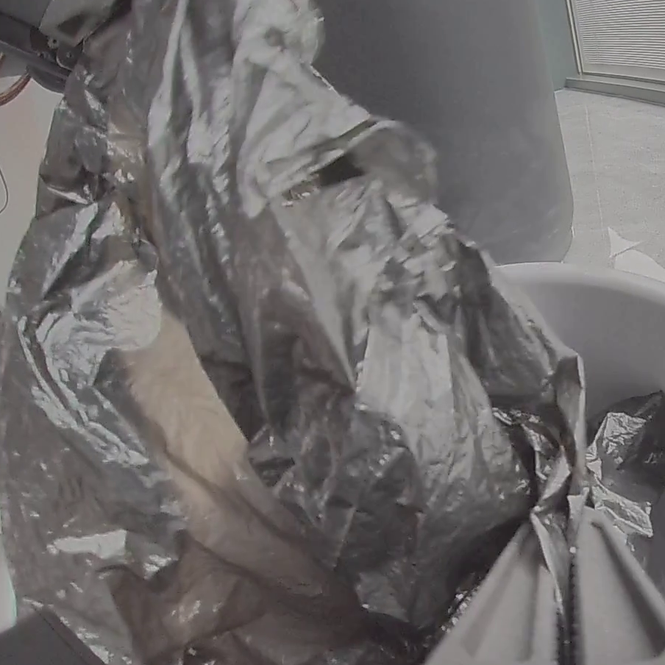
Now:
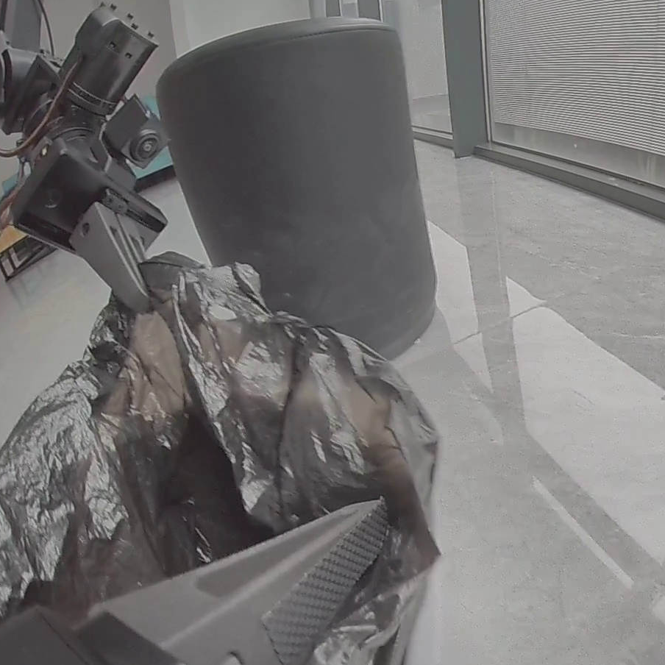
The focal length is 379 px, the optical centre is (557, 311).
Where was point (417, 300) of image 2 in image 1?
[561, 220]
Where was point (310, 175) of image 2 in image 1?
[452, 87]
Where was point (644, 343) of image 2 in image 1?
out of view
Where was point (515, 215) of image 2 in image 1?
[627, 139]
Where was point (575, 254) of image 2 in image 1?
out of view
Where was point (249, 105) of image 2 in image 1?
[380, 16]
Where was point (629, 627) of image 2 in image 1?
out of view
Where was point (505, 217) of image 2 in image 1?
[618, 141]
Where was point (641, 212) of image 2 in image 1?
out of view
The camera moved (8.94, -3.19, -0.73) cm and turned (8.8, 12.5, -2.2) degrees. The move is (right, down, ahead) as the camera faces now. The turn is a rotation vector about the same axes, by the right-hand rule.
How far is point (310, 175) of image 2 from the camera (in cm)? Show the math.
Same point in image 1: (452, 87)
Lens distortion: too large to triangulate
Depth by eye ≈ 33.9 cm
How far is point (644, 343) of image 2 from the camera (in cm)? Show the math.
Same point in image 1: out of view, so can't triangulate
Depth by eye ≈ 50.0 cm
